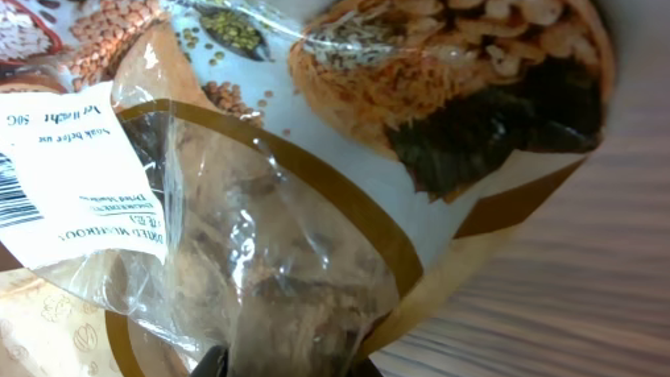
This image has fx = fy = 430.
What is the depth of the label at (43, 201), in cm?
23.8
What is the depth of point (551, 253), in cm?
17.5
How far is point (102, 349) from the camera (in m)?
0.246
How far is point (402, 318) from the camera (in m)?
0.198
